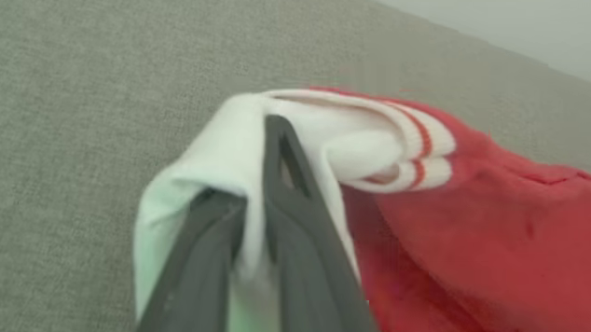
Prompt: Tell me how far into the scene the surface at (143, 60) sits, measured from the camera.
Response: The depth is 8.4 in.

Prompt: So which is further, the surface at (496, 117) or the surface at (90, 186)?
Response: Farther: the surface at (496, 117)

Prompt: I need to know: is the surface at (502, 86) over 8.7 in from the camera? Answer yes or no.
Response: yes

